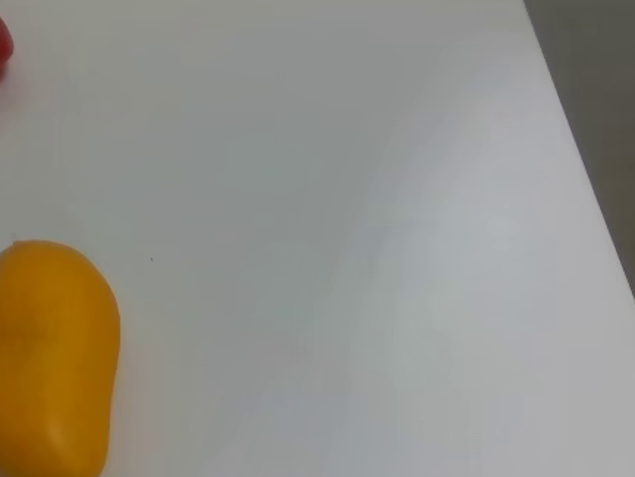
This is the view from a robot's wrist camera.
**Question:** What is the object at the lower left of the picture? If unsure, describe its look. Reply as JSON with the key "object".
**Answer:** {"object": "smooth, rounded yellow-orange item that looks like a mango"}

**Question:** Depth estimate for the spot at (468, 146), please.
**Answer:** 533 millimeters.

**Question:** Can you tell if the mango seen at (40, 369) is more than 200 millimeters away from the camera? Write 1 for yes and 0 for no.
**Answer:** 1

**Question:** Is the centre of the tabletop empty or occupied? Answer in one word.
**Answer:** Empty

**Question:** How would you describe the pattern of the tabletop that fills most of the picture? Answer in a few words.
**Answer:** Plain white, no pattern

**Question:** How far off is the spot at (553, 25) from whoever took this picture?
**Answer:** 751 millimeters.

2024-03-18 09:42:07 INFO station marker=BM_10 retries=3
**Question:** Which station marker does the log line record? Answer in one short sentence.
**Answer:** The station marker is BM_10.

